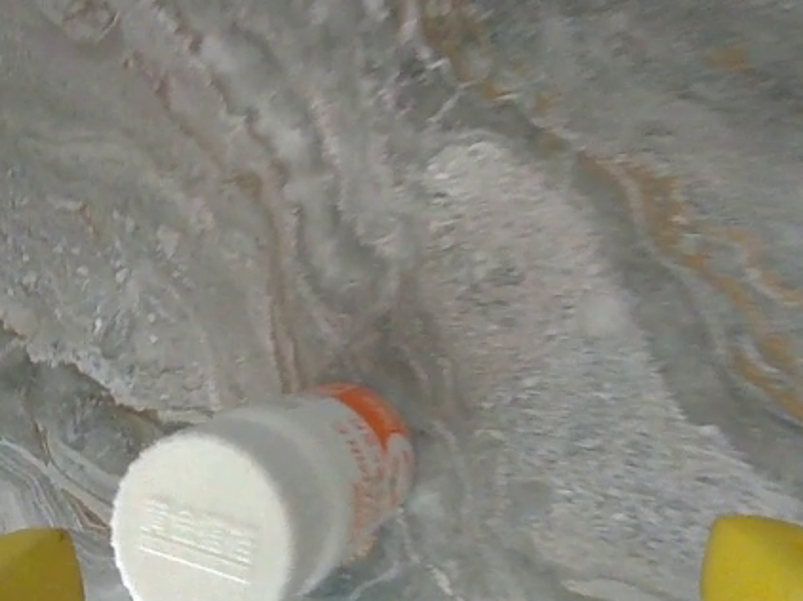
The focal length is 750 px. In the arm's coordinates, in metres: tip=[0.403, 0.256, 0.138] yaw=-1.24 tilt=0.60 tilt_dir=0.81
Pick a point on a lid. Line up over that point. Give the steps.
Lid: pixel (200, 523)
Going straight down, the gripper lands at: (520, 436)
Gap right in the picture ~ -0.050 m
Gap up in the picture ~ -0.007 m
Picture right, in the arm's axes = (cos(yaw), sin(yaw)) = (cos(-1.24), sin(-1.24)) = (0.325, -0.946)
Picture up, in the arm's axes = (-sin(yaw), cos(yaw)) = (0.946, 0.325)
Move = gap right * picture right + gap up * picture up = -0.050 * (0.325, -0.946) + (-0.007) * (0.946, 0.325) = (-0.023, 0.045) m
Target = tip + move = (0.403, 0.256) + (-0.023, 0.045) = (0.380, 0.301) m
Distance to move = sqrt((-0.023)**2 + 0.045**2) = 0.051 m
Lined up before moving (within 0.02 m)? 0.051 >= 0.02, so no
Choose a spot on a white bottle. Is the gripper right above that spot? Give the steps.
White bottle: pixel (248, 504)
Going straight down, the gripper lands at: (520, 436)
Gap right in the picture ~ -0.040 m
Gap up in the picture ~ -0.003 m
Picture right, in the arm's axes = (cos(yaw), sin(yaw)) = (cos(-1.24), sin(-1.24)) = (0.325, -0.946)
Picture up, in the arm's axes = (-sin(yaw), cos(yaw)) = (0.946, 0.325)
Move = gap right * picture right + gap up * picture up = -0.040 * (0.325, -0.946) + (-0.003) * (0.946, 0.325) = (-0.016, 0.037) m
Target = tip + move = (0.403, 0.256) + (-0.016, 0.037) = (0.387, 0.293) m
Distance to move = sqrt((-0.016)**2 + 0.037**2) = 0.040 m
Lined up (within 0.02 m)? 0.040 >= 0.02, so no
